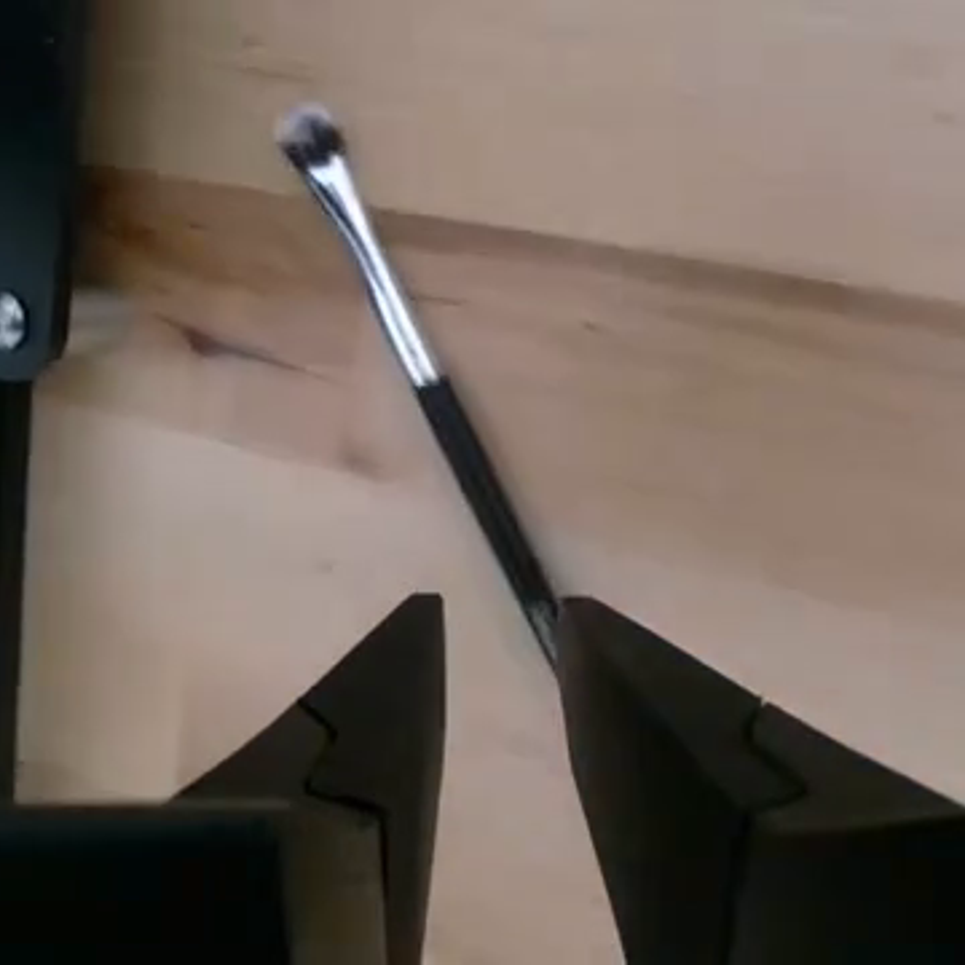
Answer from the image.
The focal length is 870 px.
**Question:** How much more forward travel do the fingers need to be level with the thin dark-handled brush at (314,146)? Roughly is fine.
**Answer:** 6cm

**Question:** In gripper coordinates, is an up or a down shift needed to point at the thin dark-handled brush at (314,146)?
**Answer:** up

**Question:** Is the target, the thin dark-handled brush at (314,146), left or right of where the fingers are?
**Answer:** left

